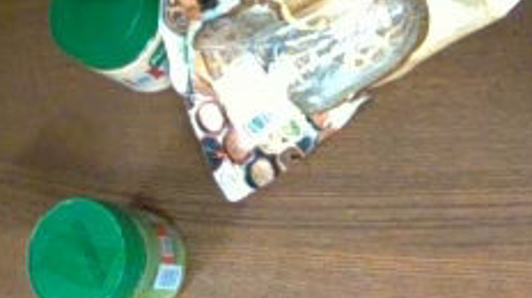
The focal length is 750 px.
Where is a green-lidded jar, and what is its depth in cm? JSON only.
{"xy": [106, 251], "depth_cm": 41.1}
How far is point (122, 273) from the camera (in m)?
0.408
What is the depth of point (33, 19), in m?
0.574
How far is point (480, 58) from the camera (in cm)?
42.7
